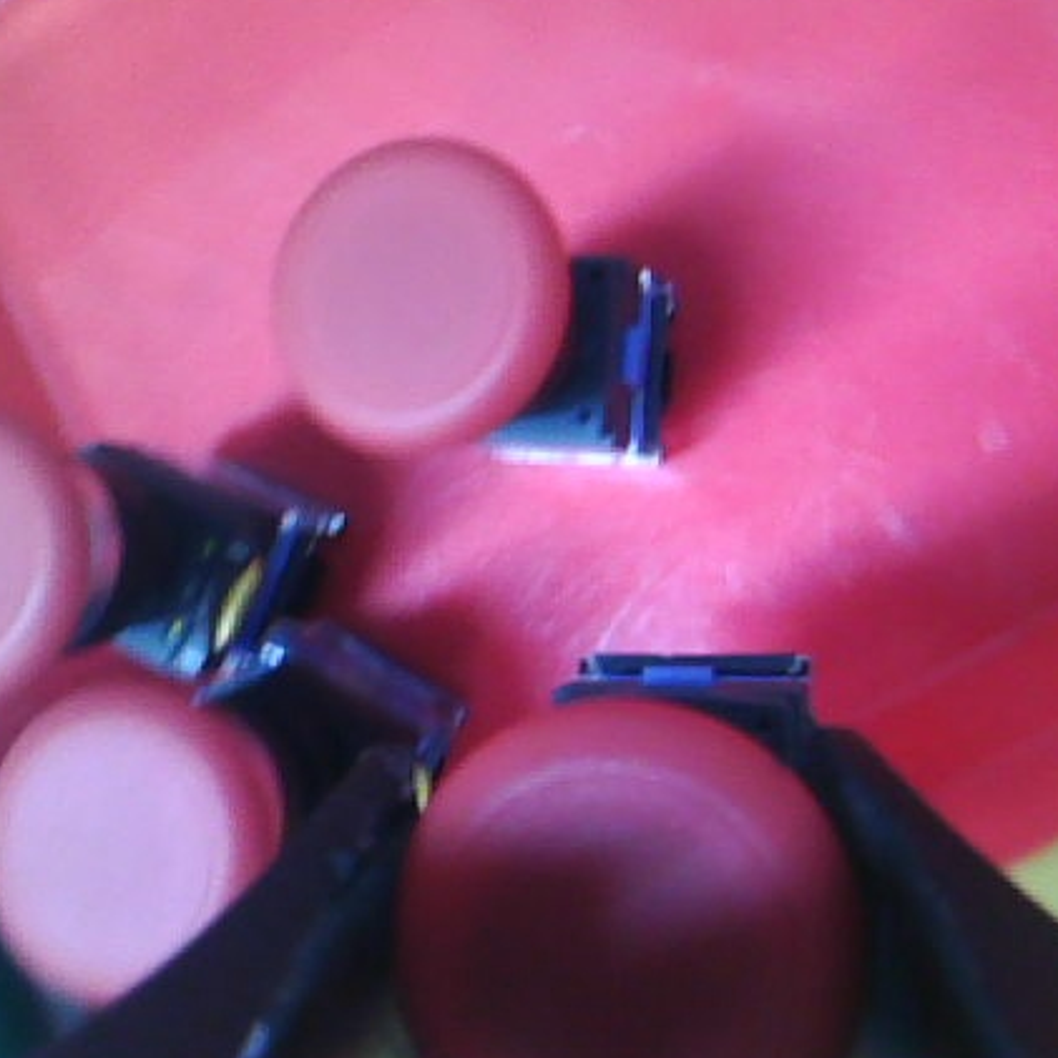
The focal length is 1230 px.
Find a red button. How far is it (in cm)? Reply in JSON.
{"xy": [627, 943], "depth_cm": 8.6}
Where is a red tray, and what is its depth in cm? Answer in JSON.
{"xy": [1011, 247], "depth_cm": 20.7}
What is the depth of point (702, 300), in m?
0.22
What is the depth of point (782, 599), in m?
0.21
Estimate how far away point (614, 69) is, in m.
0.23
